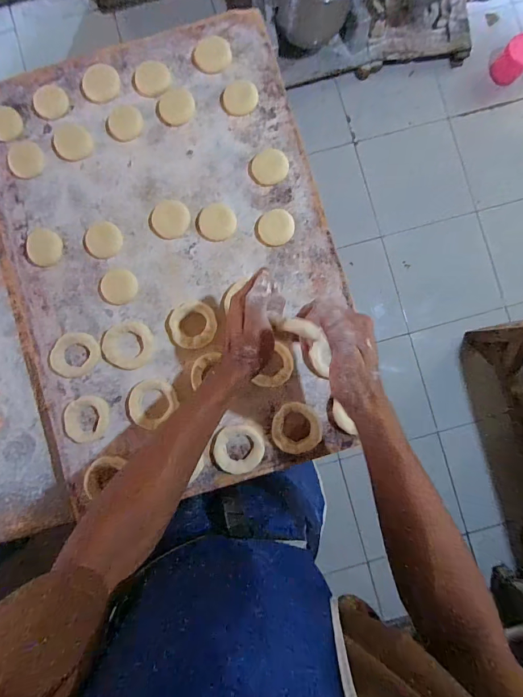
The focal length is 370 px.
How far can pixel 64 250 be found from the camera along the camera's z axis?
18.79 inches

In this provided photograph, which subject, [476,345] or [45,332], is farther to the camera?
[476,345]

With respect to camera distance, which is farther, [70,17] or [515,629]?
[70,17]

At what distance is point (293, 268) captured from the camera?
19.16 inches

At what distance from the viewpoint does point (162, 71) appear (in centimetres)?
49.2

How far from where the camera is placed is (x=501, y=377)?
4.350 feet

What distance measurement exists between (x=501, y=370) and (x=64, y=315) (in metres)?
1.40

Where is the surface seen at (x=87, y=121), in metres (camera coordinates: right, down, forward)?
(-0.237, -0.307, 0.486)

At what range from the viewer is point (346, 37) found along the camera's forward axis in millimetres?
1373

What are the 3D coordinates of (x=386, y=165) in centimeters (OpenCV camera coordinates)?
(49.6, -72.5, 146.1)

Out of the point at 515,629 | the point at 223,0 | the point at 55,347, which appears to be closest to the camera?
the point at 55,347

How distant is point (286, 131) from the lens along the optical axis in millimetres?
495

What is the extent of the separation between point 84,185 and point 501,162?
1588 mm

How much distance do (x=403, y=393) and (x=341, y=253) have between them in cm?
60.1

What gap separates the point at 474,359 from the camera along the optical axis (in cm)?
138.7

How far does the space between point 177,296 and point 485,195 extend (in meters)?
1.44

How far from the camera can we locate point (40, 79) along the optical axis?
0.49 m

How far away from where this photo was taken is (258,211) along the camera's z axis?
487 millimetres

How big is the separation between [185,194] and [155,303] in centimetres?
15.3

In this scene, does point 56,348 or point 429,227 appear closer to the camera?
point 56,348

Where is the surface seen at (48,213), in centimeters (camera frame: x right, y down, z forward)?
(-28.6, -18.1, 48.1)

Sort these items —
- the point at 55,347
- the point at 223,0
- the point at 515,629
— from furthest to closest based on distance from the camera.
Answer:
1. the point at 223,0
2. the point at 515,629
3. the point at 55,347

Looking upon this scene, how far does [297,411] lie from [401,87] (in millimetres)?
1629
